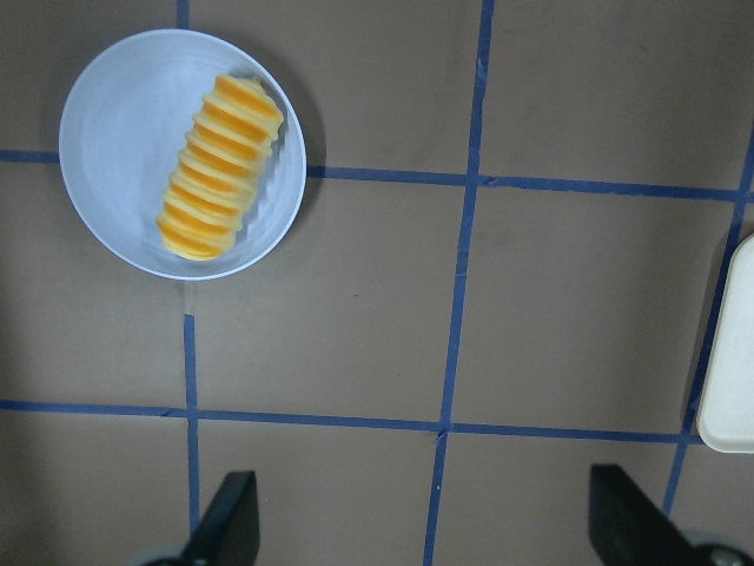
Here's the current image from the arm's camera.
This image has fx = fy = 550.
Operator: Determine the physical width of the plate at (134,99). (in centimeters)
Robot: Roughly 19.8 centimeters.
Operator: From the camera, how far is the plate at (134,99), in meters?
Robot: Somewhere near 0.454 meters.
